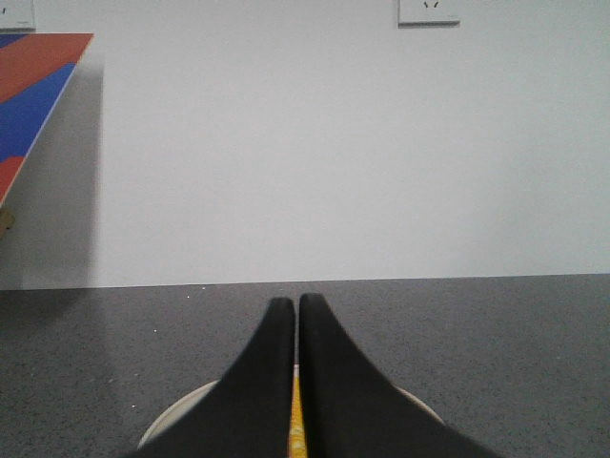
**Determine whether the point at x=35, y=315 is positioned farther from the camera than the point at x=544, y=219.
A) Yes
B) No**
B

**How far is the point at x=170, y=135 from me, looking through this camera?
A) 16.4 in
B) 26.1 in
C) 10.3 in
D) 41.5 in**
B

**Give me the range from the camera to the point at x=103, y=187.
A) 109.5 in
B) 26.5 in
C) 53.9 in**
B

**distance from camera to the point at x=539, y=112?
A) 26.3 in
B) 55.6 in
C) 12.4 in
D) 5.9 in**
A

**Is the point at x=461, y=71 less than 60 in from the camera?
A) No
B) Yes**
B

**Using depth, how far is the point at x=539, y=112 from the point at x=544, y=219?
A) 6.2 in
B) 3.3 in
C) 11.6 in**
A

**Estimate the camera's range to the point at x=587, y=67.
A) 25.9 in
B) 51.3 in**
A

